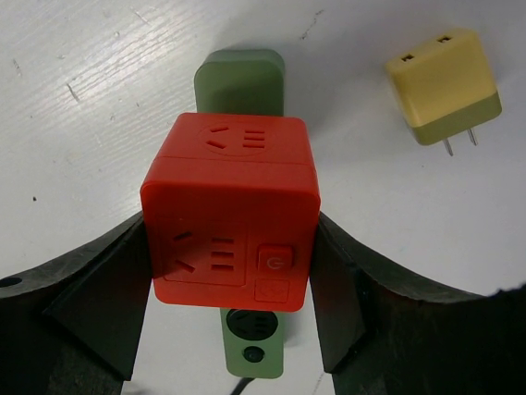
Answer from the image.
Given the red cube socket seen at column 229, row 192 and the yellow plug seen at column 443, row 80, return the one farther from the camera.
the yellow plug
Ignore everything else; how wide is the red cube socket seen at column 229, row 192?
6 cm
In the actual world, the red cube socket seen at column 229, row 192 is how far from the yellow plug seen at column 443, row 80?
12 cm
